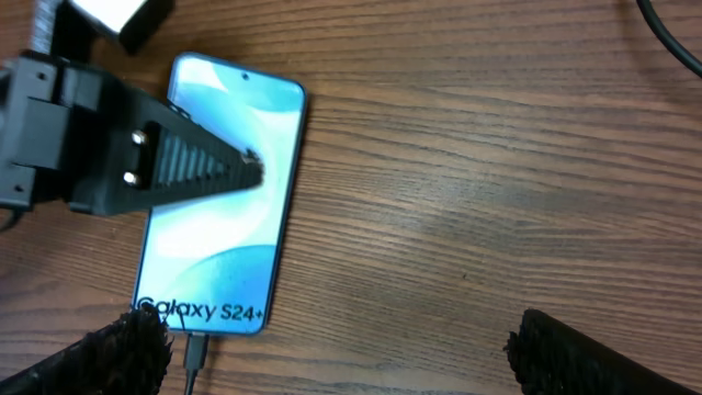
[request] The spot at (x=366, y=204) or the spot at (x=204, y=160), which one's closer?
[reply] The spot at (x=204, y=160).
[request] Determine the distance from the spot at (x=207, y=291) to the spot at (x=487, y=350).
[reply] 0.163 meters.
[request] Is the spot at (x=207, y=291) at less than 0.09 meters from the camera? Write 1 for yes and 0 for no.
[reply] 0
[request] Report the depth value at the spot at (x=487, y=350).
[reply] 0.195 meters.
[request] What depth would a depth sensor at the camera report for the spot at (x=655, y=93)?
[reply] 0.187 meters.
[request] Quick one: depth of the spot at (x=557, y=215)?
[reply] 0.193 meters.
